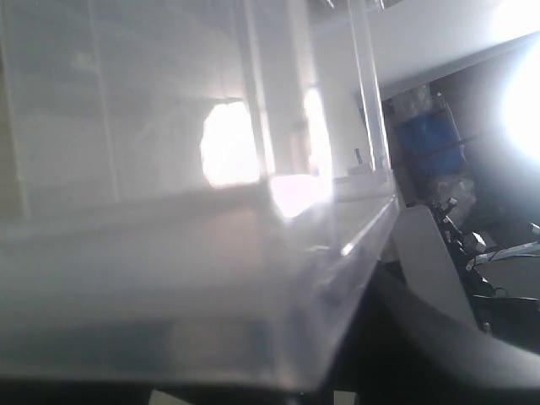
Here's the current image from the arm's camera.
[request] Which of the two, point [406, 74] or point [510, 364], is further from the camera?
[reply] Point [406, 74]
[request] Which of the two, point [366, 295] or point [477, 343], is further from the camera?
[reply] Point [366, 295]
[request] Which of the two, point [499, 46] or point [424, 55], is further from the camera?
[reply] Point [499, 46]
[request] Give the depth of point [405, 331] relative to the camera. Use m.
[reply] ~0.075 m
[request] Calculate the distance from point [366, 295] to point [499, 46]. Use m.
[reply] ~2.448 m
[request] So how far is point [406, 74] from point [510, 364], in m?
[reply] ~2.150 m
